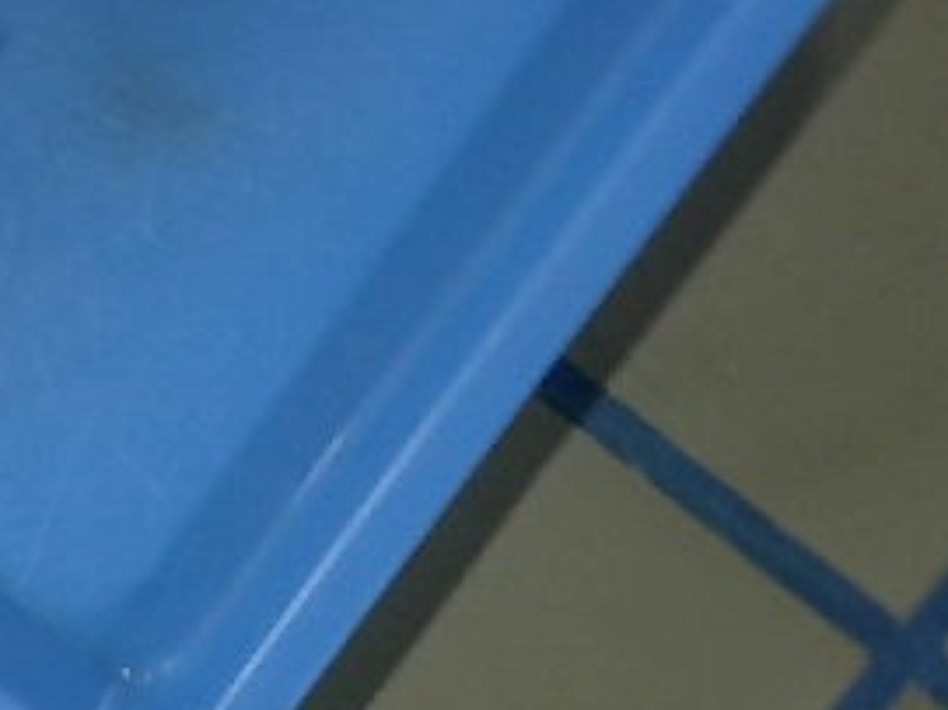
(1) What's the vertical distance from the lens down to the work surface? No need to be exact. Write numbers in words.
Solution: Three hundred fifty-five millimetres
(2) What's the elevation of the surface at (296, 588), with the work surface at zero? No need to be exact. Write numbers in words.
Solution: Twenty-six millimetres
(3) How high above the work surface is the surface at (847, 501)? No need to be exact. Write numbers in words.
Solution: Zero millimetres
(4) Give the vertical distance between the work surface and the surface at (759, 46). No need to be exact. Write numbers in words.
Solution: Thirty-two millimetres
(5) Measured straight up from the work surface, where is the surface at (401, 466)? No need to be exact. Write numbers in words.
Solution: Thirty-one millimetres
